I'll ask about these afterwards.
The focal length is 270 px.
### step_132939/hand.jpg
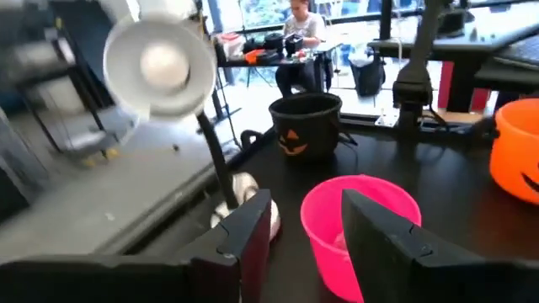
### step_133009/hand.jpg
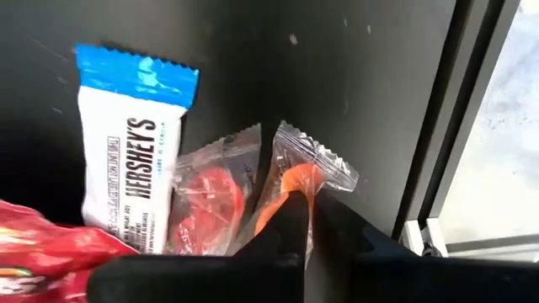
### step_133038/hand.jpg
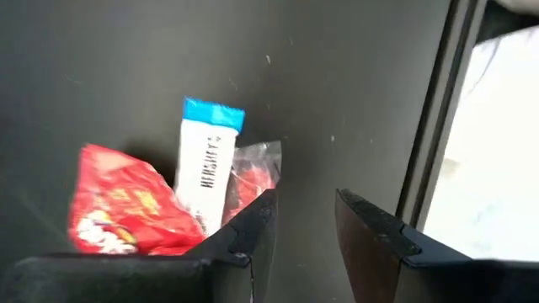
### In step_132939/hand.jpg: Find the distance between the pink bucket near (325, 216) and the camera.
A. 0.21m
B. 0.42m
B

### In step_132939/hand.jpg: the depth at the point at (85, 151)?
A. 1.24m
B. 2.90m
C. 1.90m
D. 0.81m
B

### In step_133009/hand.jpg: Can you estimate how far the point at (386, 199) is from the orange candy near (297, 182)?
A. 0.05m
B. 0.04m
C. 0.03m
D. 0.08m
A

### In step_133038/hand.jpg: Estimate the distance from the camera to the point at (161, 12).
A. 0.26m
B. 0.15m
B

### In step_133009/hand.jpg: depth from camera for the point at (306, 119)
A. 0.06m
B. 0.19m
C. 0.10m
C

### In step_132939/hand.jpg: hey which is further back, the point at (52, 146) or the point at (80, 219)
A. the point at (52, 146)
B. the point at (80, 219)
A

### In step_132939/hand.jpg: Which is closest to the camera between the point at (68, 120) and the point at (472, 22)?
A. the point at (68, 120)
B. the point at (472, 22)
B

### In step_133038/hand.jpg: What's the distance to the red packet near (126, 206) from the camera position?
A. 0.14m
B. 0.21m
A

